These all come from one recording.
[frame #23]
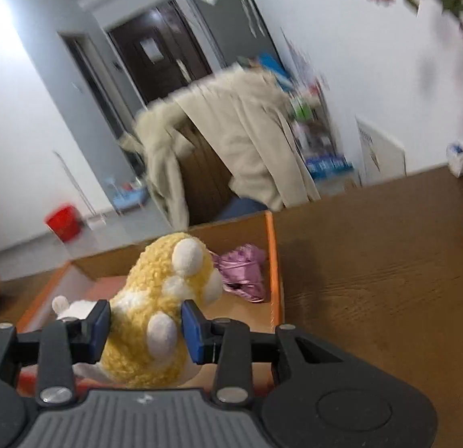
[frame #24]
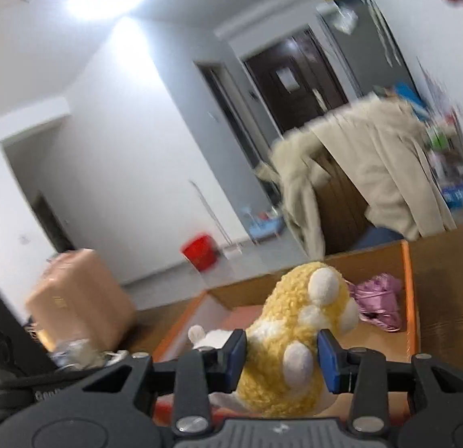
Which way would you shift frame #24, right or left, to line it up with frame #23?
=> left
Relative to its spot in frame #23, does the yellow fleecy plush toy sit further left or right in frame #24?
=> right
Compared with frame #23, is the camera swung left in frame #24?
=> yes
